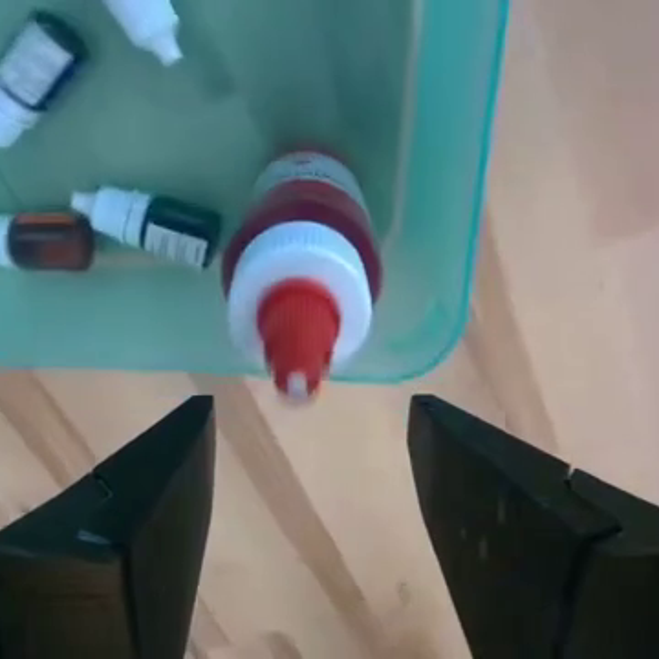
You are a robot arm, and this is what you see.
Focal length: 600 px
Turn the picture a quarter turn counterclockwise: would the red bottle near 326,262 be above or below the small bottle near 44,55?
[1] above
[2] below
1
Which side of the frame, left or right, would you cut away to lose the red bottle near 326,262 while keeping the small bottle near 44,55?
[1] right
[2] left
1
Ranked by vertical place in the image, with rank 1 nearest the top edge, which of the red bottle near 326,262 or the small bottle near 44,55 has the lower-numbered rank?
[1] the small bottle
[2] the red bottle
1
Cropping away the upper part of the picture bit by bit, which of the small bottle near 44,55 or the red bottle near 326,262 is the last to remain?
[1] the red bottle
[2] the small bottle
1
